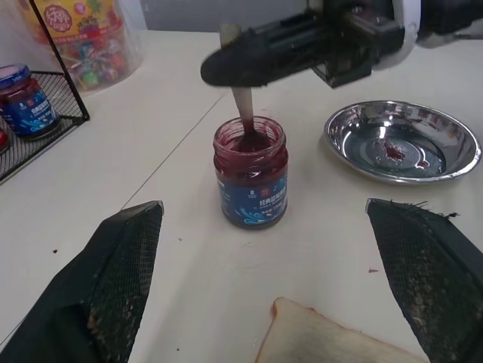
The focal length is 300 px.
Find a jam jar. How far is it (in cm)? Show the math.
Position in the image: (250, 174)
Edge pixels: (216, 172), (286, 172)
Span in the image = 286 - 216 = 70 px
Physical span ~ 5.2 cm
Distance from the camera = focal length * physical span / span in the image = 300 * 5.2 / 70 = 22.3 cm
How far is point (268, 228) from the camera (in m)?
0.25
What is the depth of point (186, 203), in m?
0.28
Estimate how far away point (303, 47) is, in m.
0.16
